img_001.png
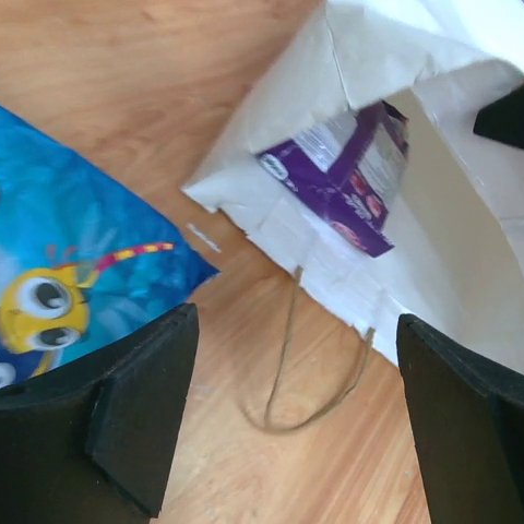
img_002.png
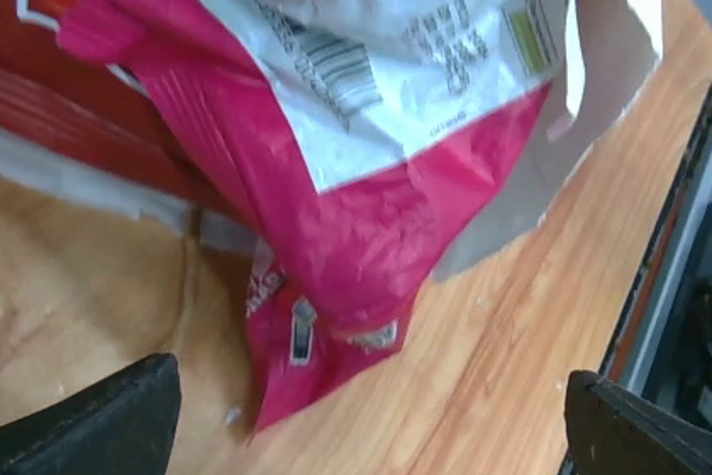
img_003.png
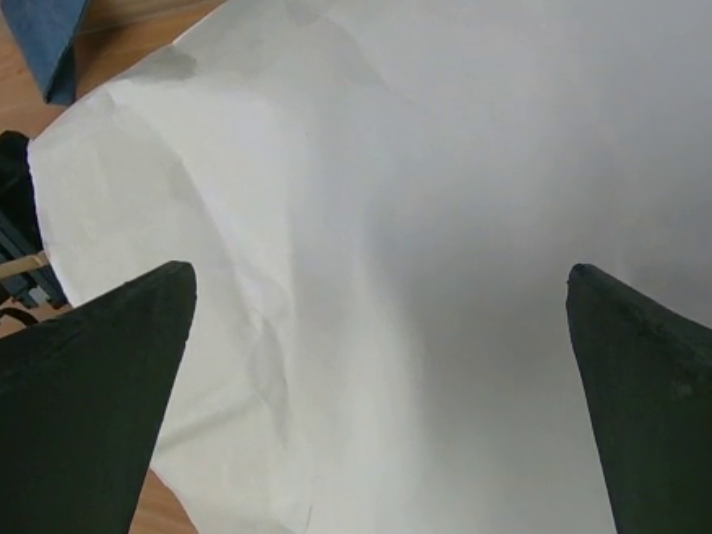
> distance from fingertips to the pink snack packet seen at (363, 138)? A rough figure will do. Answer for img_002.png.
5cm
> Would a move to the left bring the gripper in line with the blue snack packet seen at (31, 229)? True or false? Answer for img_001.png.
true
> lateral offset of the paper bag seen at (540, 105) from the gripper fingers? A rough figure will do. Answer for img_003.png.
right 5cm
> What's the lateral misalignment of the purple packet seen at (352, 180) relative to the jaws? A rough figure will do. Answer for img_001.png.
right 4cm
